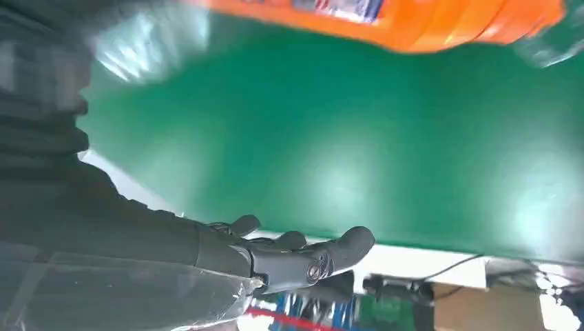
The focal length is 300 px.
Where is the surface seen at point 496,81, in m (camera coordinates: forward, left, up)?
(0.246, -0.170, 0.072)

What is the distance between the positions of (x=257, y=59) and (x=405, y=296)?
757 millimetres

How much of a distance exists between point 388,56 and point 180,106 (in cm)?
25.8

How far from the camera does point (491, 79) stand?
24.6cm

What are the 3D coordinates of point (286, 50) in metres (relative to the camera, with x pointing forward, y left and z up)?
(0.268, 0.006, 0.105)

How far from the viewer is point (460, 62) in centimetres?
24.0

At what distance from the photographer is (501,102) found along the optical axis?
0.263 meters

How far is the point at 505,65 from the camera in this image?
23.2 centimetres

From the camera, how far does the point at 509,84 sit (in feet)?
0.808

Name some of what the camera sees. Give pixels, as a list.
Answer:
- orange band (414, 25)

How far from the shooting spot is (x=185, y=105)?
37.4 cm

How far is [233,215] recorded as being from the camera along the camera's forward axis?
0.716 meters

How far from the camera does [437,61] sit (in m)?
0.243
